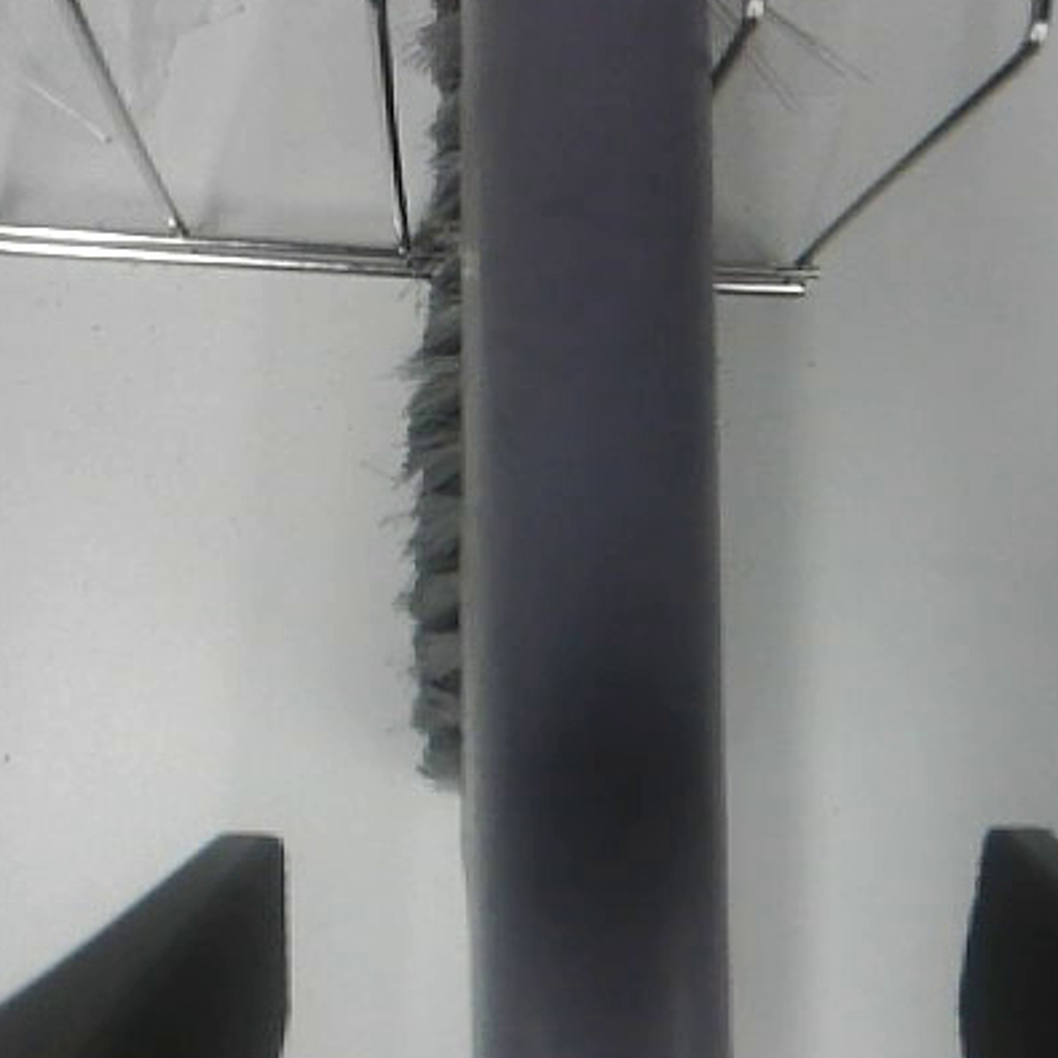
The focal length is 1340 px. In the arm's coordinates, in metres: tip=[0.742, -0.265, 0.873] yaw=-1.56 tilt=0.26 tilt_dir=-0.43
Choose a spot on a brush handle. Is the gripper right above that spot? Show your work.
Brush handle: pixel (590, 705)
Where the gripper would land: (596, 834)
Offset right in the image ≈ -0.001 m
Offset up in the image ≈ 0.014 m
Image right, in the arm's axes = (cos(yaw), sin(yaw)) = (cos(-1.56), sin(-1.56)) = (0.011, -1.000)
Image up, in the arm's axes = (-sin(yaw), cos(yaw)) = (1.000, 0.011)
Move = offset right * image right + offset up * image up = -0.001 * (0.011, -1.000) + 0.014 * (1.000, 0.011) = (0.014, 0.001) m
Target = tip + move = (0.742, -0.265) + (0.014, 0.001) = (0.756, -0.264) m
Distance to move = sqrt(0.014^2 + 0.001^2) = 0.014 m
Lined up (within 0.02 m)? 0.014 < 0.02, so yes
